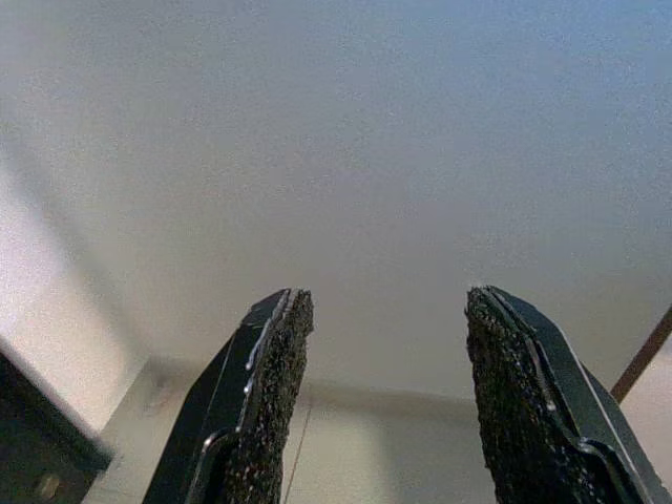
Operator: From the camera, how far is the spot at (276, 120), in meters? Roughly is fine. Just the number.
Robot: 0.47
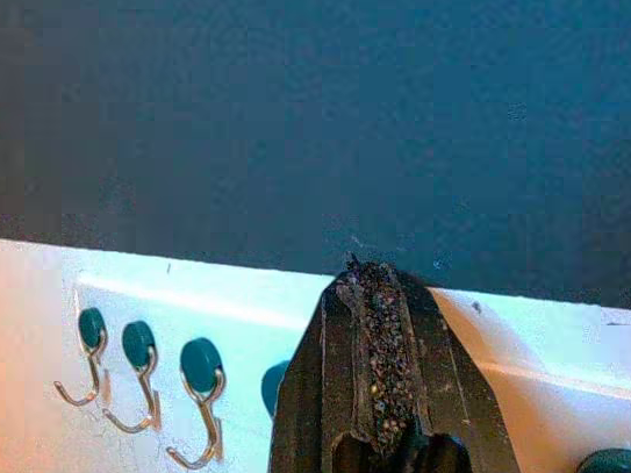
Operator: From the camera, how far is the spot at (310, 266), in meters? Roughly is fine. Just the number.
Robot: 0.14
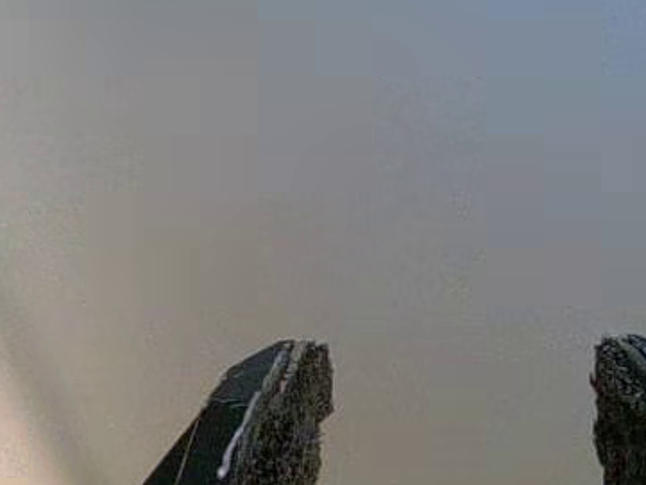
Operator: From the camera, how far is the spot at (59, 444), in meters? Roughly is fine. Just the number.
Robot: 0.91
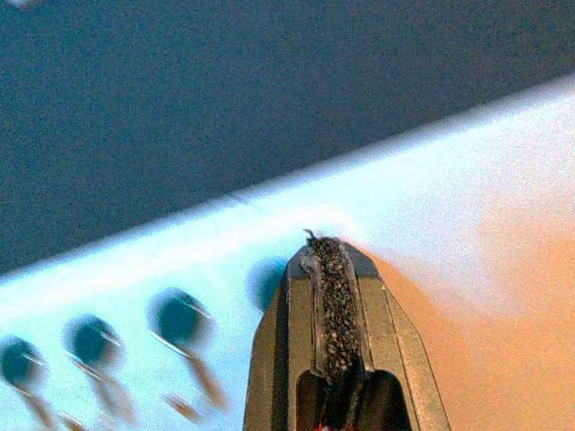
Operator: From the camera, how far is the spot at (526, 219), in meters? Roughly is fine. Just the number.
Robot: 0.10
